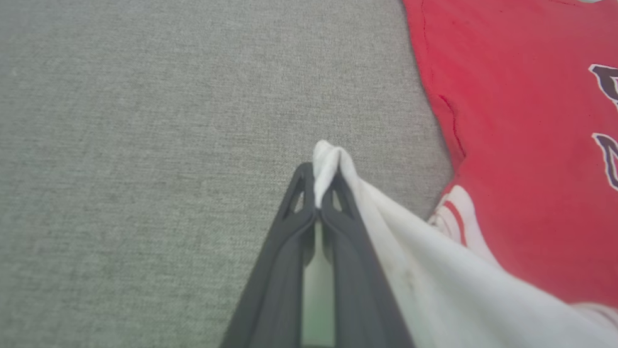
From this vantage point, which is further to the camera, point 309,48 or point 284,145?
point 309,48

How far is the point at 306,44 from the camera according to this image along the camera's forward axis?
0.648 feet

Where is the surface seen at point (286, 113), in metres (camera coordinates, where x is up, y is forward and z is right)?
(0.032, 0.163, -0.012)

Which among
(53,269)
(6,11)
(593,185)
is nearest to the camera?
(53,269)

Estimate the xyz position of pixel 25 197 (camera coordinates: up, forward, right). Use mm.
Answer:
(-10, 131, -118)

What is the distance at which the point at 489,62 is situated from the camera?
199mm

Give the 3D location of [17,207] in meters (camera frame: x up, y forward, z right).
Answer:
(-0.014, 0.129, -0.119)

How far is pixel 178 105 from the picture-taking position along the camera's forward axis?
0.161 metres

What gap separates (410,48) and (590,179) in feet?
0.434

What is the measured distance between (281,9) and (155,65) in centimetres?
10.1

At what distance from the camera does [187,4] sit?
21.6cm

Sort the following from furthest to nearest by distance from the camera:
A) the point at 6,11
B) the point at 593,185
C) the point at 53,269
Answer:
the point at 6,11 → the point at 593,185 → the point at 53,269

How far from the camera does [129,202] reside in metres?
0.133

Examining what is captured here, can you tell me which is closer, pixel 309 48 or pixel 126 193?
pixel 126 193

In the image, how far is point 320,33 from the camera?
8.14 inches

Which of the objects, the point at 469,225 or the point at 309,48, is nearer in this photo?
the point at 469,225

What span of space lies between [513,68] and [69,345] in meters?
0.273

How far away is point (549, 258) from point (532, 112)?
9.4 centimetres

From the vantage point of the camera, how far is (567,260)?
0.418ft

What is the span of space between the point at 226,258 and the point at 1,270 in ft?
0.270

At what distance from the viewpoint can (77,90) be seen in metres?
0.163

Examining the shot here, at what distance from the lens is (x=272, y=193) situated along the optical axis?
139 mm

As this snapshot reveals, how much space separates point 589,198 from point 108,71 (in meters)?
0.266
